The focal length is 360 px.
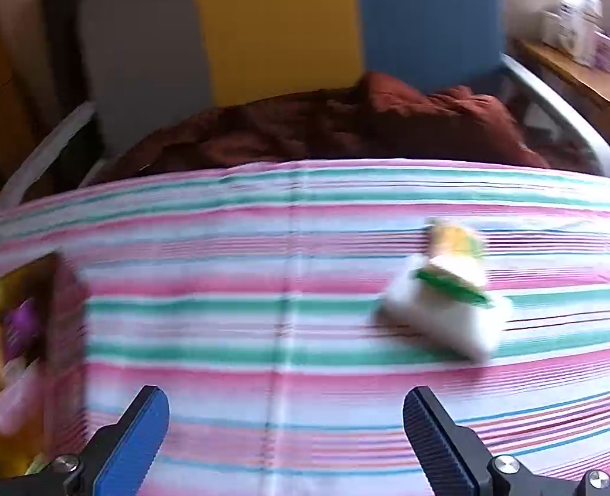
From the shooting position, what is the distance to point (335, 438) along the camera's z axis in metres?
0.203

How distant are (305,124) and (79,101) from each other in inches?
30.11

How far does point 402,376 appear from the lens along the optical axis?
231 millimetres

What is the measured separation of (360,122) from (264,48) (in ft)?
1.129

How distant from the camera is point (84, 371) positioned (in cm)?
24.2

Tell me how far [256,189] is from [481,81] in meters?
0.721

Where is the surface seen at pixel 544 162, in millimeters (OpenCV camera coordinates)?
(333, -129, 414)

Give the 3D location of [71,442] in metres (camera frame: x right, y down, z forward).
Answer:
(-0.158, 0.128, 0.179)

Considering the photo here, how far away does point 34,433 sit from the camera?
0.675ft

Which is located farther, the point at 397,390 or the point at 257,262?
the point at 257,262

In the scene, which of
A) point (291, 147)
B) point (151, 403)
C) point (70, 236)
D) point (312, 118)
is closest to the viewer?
point (151, 403)

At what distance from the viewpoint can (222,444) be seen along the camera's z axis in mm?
203

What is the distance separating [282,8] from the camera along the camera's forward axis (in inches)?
28.09

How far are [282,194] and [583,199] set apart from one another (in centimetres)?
37.3

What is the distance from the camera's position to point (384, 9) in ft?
2.285

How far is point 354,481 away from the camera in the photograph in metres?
0.182

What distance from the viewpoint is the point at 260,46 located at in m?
0.769

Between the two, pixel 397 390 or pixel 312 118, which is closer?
pixel 397 390

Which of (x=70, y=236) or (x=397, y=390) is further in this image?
(x=70, y=236)

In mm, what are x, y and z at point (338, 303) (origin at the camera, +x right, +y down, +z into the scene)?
(26, 43, 278)

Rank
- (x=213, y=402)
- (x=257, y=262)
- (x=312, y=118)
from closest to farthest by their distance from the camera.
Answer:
(x=213, y=402)
(x=257, y=262)
(x=312, y=118)

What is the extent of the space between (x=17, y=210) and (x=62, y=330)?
1.331 feet
